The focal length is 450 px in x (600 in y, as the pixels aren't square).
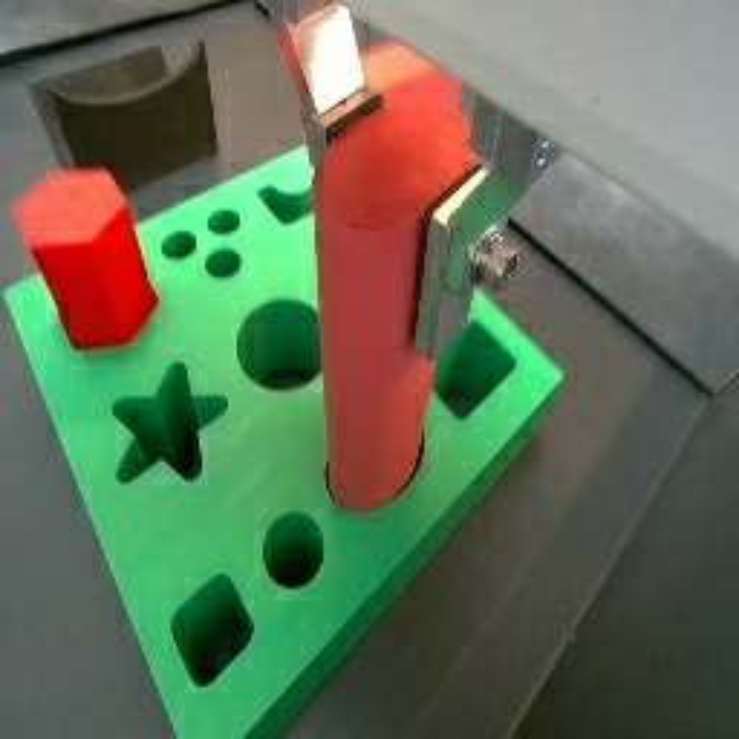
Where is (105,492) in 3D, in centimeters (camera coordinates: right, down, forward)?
(-11.6, 4.1, 20.3)

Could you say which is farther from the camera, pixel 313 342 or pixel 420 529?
pixel 313 342

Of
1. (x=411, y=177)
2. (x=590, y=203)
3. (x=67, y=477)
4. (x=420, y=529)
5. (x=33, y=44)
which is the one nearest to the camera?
(x=411, y=177)

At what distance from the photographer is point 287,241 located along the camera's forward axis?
295 mm

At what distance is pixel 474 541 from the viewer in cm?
25.9

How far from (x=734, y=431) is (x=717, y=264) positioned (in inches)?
4.45

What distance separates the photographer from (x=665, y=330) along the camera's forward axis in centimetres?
33.8

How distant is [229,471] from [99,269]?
9.6cm

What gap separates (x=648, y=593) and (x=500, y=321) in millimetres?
130

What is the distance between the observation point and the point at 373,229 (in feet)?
0.381

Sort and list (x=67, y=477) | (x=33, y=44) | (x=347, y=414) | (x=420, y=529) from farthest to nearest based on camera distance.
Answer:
(x=33, y=44), (x=67, y=477), (x=420, y=529), (x=347, y=414)

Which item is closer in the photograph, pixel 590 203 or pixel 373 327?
pixel 373 327

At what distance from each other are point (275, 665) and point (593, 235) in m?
0.340

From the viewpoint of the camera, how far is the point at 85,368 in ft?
0.769

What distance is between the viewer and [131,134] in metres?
0.364

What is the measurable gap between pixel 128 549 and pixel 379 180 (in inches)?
6.19

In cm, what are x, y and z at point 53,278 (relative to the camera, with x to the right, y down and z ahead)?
(-14.7, -3.4, 21.4)

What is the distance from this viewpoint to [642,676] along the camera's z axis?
18.1cm

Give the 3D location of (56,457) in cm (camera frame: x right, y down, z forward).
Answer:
(-17.9, 3.7, 26.3)

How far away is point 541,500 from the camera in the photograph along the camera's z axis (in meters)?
0.274

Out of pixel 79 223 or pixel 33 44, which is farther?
pixel 33 44

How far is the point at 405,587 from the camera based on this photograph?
0.798ft

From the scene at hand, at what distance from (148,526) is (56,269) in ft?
0.333
